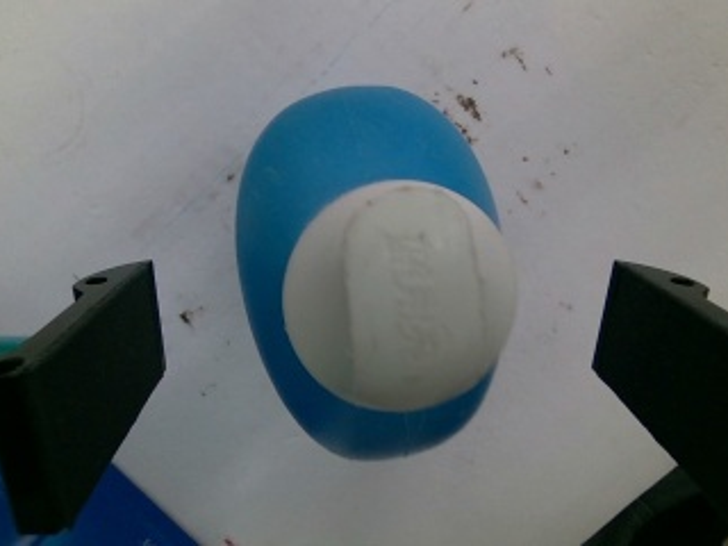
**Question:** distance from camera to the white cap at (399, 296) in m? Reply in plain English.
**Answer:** Approximately 0.060 metres.

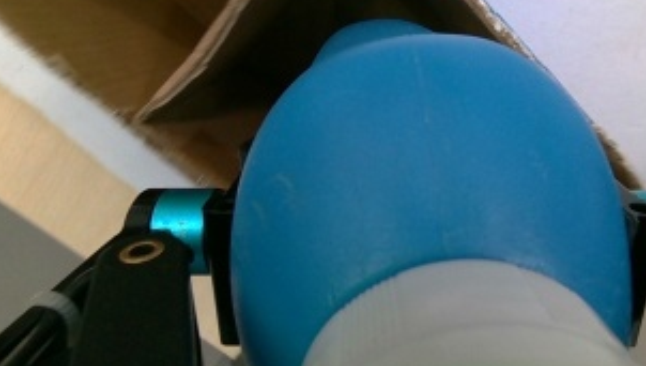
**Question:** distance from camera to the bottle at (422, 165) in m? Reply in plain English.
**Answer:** Approximately 0.070 metres.

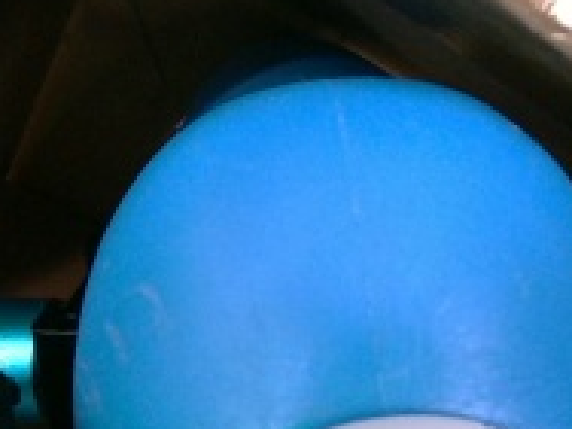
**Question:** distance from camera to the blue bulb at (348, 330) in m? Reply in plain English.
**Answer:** Approximately 0.065 metres.

